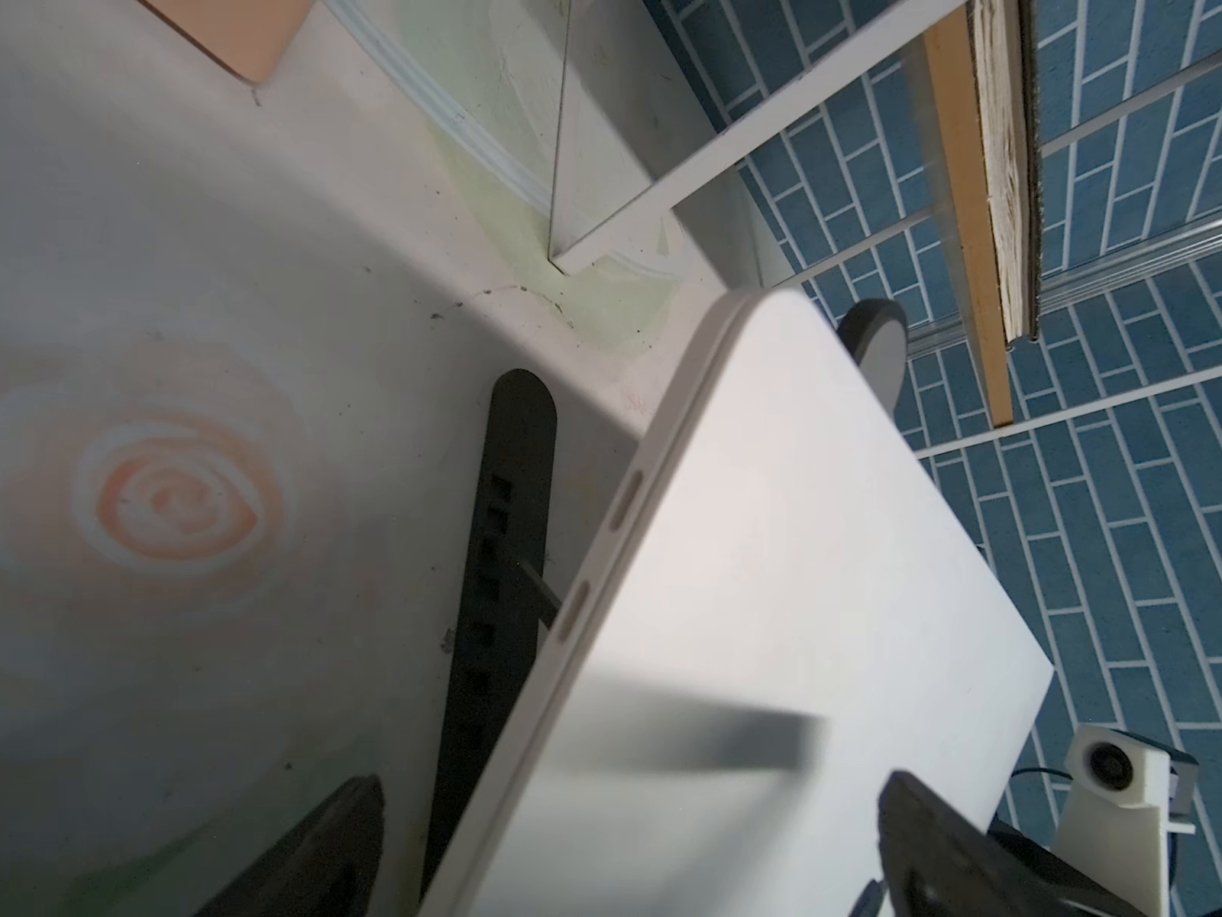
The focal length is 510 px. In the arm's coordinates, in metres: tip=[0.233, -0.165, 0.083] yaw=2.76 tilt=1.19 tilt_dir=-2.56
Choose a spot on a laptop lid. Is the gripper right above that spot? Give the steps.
Laptop lid: at (783, 595)
Where the gripper would land: (415, 754)
Offset right in the picture ≈ -0.003 m
Offset up in the picture ≈ 0.026 m
Picture right, in the arm's axes = (cos(yaw), sin(yaw)) = (cos(2.76), sin(2.76)) = (-0.928, 0.372)
Picture up, in the arm's axes = (-sin(yaw), cos(yaw)) = (-0.372, -0.928)
Move = offset right * picture right + offset up * picture up = -0.003 * (-0.928, 0.372) + 0.026 * (-0.372, -0.928) = (-0.007, -0.025) m
Target = tip + move = (0.233, -0.165) + (-0.007, -0.025) = (0.226, -0.190) m
Length of the move = sqrt((-0.007)^2 + (-0.025)^2) = 0.026 m
Lined up (within 0.02 m)? 0.026 >= 0.02, so no
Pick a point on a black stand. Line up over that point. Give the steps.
Black stand: at (502, 515)
Where the gripper would land: (415, 754)
Offset right in the picture ≈ 0.016 m
Offset up in the picture ≈ 0.063 m
Picture right, in the arm's axes = (cos(yaw), sin(yaw)) = (cos(2.76), sin(2.76)) = (-0.928, 0.372)
Picture up, in the arm's axes = (-sin(yaw), cos(yaw)) = (-0.372, -0.928)
Move = offset right * picture right + offset up * picture up = 0.016 * (-0.928, 0.372) + 0.063 * (-0.372, -0.928) = (-0.038, -0.053) m
Target = tip + move = (0.233, -0.165) + (-0.038, -0.053) = (0.195, -0.218) m
Length of the move = sqrt((-0.038)^2 + (-0.053)^2) = 0.065 m
Already lined up (within 0.02 m)? 0.065 >= 0.02, so no
